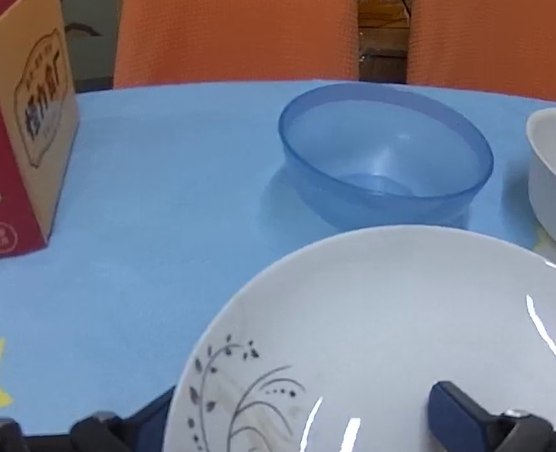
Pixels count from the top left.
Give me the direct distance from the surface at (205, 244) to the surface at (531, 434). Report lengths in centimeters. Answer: 16.0 cm.
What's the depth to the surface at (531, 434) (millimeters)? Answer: 81 mm.
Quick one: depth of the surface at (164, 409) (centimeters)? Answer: 11.7 cm.
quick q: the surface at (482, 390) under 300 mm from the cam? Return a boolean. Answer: True
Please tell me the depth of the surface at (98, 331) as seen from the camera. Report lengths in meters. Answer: 0.176 m.
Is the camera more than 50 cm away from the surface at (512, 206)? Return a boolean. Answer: False
